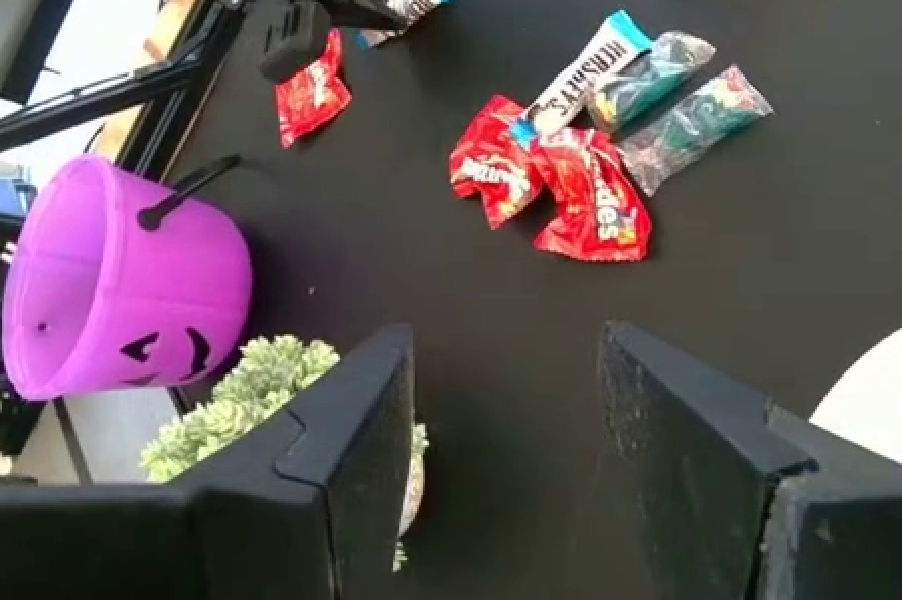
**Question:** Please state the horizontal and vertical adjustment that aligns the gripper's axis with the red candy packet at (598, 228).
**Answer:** 7 cm to the right and 6 cm down

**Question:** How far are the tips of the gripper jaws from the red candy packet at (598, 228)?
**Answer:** 24 cm

